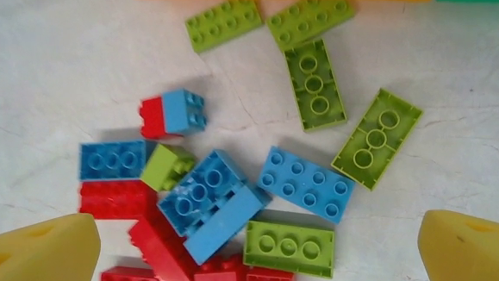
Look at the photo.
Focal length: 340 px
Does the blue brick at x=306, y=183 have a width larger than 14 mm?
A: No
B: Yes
B
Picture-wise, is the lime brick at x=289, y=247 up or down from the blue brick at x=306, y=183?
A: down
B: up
A
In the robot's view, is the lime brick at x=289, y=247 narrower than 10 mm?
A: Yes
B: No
B
